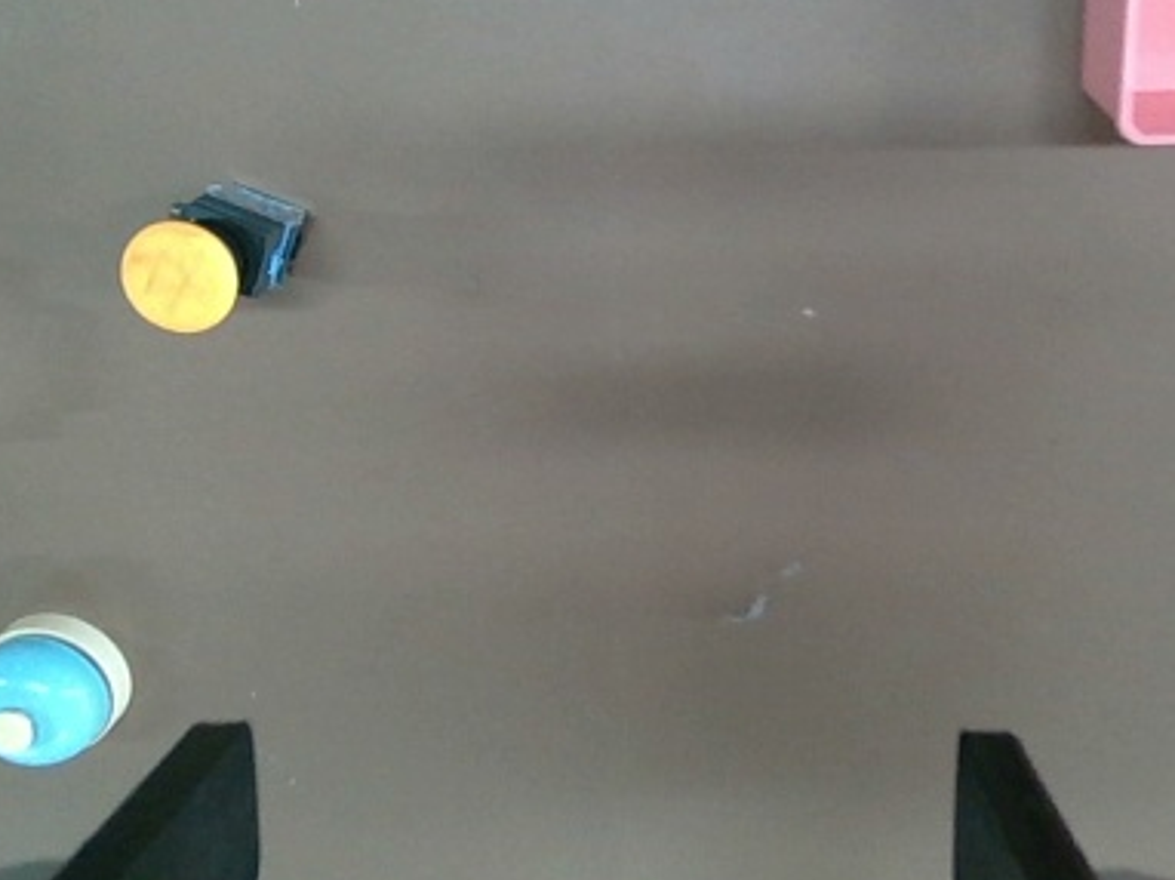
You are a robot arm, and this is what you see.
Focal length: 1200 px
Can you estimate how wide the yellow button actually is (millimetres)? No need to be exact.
40
